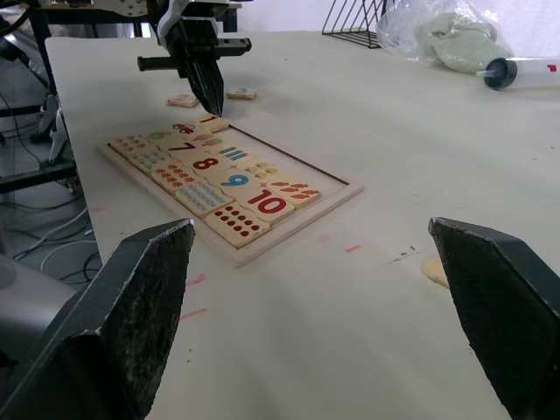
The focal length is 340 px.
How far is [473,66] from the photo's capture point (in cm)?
58.1

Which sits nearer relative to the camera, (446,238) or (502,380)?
(502,380)

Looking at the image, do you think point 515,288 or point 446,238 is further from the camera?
point 446,238

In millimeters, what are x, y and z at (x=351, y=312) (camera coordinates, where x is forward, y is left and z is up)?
(175, -38, -55)

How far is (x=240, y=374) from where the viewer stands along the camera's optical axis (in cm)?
14.6

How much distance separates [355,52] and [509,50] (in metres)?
0.271

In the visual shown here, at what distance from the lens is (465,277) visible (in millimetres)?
84

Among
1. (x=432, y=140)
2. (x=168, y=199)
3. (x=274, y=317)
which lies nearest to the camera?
(x=274, y=317)

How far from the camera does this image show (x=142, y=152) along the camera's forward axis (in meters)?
0.296

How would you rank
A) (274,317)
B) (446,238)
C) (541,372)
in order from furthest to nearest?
(274,317) > (446,238) > (541,372)

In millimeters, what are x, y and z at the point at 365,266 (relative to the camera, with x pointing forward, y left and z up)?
(203, -52, -36)

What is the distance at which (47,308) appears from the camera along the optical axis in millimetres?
366

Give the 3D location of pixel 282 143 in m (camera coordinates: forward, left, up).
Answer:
(0.335, -0.004, 0.061)

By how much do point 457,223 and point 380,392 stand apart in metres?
0.090

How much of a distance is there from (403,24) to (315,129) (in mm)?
437

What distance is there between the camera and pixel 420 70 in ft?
1.981

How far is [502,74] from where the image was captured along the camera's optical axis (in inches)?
19.58

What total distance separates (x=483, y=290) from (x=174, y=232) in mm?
75

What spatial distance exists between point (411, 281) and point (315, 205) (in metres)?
0.085

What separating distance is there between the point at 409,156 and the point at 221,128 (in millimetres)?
187

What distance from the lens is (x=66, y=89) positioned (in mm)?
433

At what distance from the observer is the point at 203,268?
0.645 feet

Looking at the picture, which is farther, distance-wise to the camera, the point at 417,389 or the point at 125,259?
the point at 417,389
